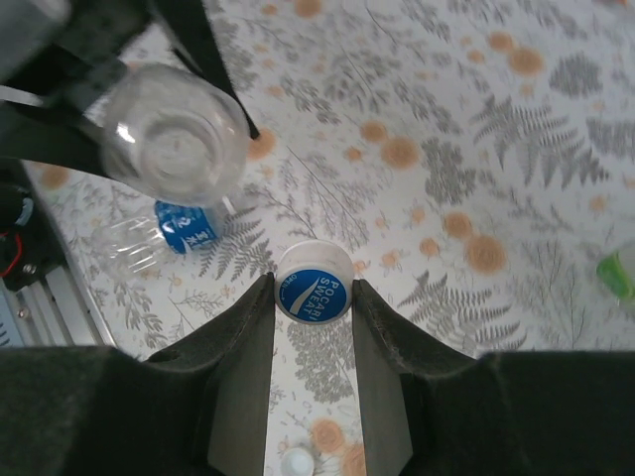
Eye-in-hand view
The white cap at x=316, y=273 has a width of 26 millimeters.
